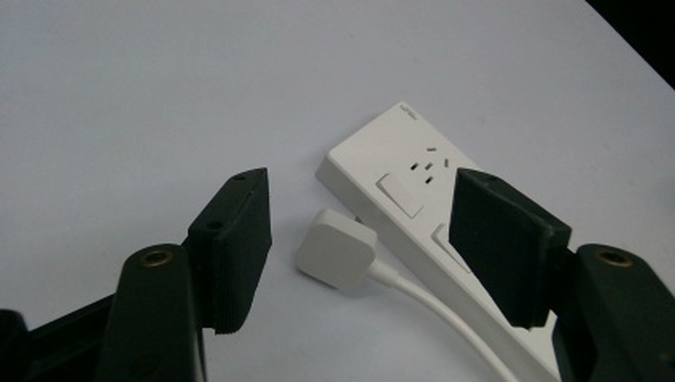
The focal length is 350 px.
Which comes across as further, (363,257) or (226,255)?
(363,257)

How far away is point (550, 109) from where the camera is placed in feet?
1.159

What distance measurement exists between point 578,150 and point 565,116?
4.3 centimetres

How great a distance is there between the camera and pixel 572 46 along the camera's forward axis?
45.2 centimetres

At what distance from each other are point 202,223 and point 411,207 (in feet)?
0.482

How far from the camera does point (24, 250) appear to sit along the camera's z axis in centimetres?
15.5

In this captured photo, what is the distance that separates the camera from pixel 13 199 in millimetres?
164

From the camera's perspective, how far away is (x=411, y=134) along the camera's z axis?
0.235m

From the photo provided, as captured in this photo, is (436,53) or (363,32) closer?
(363,32)

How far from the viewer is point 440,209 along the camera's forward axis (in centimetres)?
21.0

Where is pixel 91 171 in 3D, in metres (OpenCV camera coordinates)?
(-0.130, -0.011, 0.181)

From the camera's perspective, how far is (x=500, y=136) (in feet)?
0.996

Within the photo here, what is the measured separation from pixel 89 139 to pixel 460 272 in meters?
0.218

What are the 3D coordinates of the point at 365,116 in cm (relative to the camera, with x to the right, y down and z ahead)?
(2.1, -5.7, 26.4)

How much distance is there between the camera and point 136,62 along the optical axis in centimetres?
22.3

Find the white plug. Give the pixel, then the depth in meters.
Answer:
(338,253), 0.173 meters

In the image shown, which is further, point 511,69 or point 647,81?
point 647,81

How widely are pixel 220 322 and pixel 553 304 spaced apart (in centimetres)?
7.3
